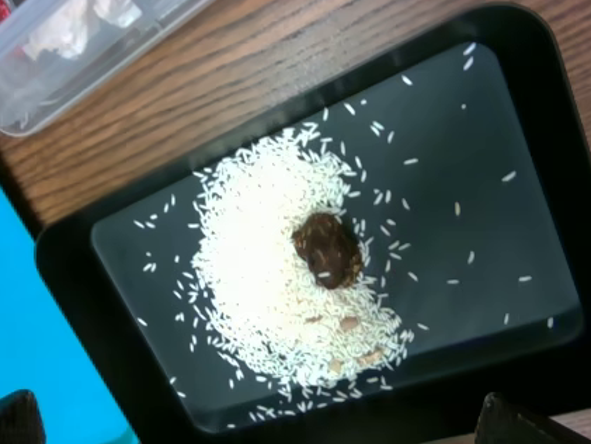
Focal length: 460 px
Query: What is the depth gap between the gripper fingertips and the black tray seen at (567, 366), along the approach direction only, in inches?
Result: Approximately 5in
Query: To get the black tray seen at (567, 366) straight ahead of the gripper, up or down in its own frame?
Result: Down
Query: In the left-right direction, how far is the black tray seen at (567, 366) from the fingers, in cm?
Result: Right by 16cm
